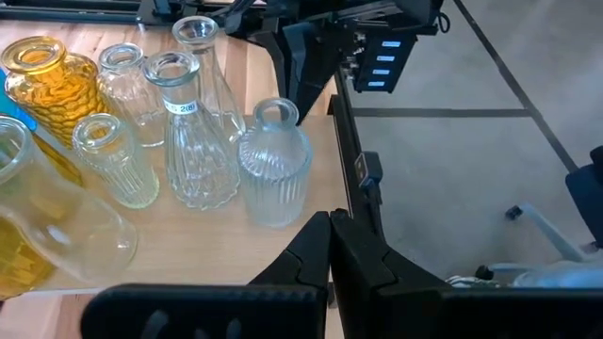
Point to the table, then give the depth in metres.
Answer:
(212,247), 0.277 metres

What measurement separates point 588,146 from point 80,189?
8.293ft

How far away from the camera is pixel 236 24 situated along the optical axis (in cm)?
27.4

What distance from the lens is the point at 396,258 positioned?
0.070 meters

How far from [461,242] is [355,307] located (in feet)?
5.023

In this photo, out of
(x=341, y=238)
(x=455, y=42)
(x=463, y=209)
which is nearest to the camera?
(x=341, y=238)

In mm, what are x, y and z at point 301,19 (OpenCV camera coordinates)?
(-1, -114, 227)

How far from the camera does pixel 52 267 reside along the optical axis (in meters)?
0.251

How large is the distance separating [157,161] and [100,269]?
117 mm

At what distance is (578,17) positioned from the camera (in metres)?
2.768

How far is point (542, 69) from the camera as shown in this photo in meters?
2.282

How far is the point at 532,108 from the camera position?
2.002m

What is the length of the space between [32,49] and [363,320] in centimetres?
33.8

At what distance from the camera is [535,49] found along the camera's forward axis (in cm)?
242.7

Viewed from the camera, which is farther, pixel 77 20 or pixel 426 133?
pixel 426 133

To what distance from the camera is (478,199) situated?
5.065 ft

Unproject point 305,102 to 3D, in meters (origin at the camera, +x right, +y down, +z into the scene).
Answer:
(0.002, -0.058, 0.252)

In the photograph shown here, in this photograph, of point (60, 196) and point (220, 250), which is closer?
point (60, 196)
